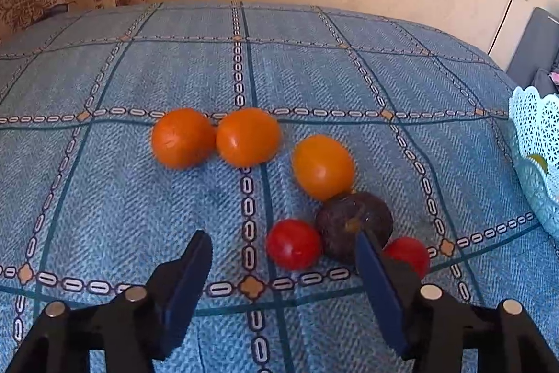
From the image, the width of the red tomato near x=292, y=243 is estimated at 1 inch.
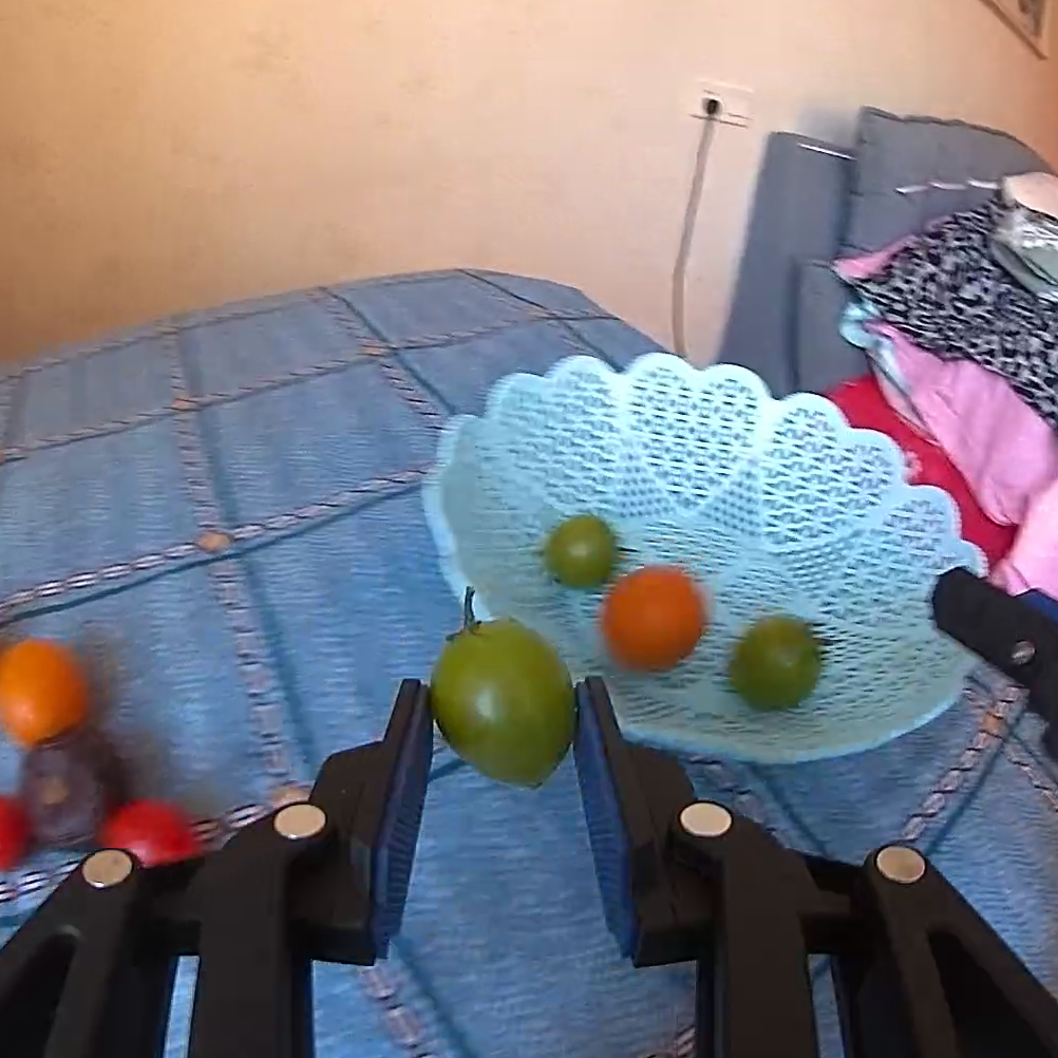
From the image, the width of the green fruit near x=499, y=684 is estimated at 1 inch.
